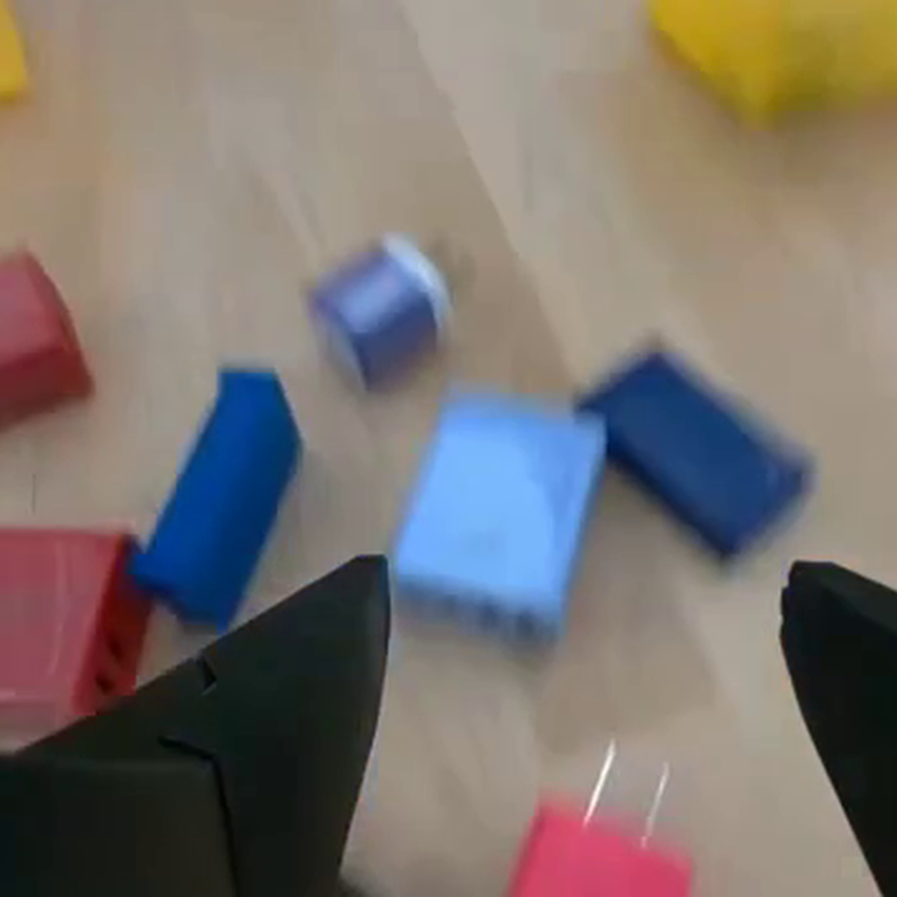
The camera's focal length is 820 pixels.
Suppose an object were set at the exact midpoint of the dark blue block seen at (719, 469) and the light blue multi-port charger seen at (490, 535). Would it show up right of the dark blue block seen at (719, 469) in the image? no
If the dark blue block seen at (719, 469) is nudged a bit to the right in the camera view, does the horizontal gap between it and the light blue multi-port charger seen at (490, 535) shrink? no
